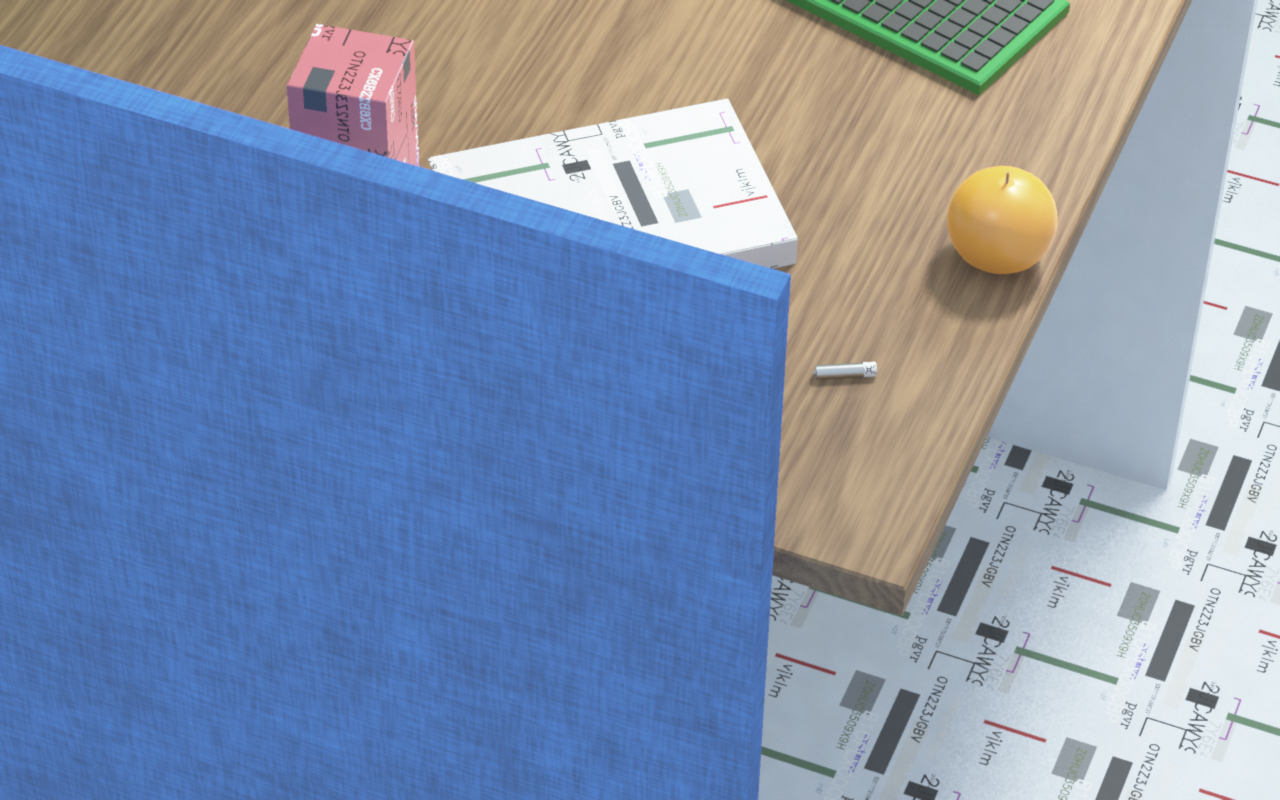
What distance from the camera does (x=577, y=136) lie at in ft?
8.819

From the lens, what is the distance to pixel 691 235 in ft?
8.574

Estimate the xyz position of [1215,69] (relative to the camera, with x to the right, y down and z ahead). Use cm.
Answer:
(53.3, -30.6, 326.7)

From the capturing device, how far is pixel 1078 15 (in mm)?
2837

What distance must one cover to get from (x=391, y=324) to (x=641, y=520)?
17.3 centimetres

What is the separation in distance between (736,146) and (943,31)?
0.224 meters

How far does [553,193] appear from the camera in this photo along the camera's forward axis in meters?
2.643

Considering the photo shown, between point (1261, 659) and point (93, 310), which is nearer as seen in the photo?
point (93, 310)

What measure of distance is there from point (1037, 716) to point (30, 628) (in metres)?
1.466

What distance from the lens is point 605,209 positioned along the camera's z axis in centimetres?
263.2

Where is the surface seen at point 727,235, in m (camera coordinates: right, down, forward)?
(0.065, -0.122, 2.614)

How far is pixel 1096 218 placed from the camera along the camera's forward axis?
11.316ft

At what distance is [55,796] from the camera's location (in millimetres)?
2344

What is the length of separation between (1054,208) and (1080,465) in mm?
1122

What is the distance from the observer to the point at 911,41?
2.790m

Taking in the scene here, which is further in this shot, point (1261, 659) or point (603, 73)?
point (1261, 659)

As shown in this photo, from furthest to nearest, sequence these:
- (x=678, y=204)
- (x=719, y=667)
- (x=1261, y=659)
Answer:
(x=1261, y=659) → (x=678, y=204) → (x=719, y=667)

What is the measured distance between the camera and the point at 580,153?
2675 millimetres

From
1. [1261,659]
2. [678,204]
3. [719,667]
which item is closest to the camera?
[719,667]

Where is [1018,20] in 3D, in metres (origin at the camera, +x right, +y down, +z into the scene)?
(0.301, -0.302, 2.805)

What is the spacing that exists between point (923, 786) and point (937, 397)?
93.6cm

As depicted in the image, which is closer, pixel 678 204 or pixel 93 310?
pixel 93 310

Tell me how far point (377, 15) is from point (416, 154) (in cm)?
30.0
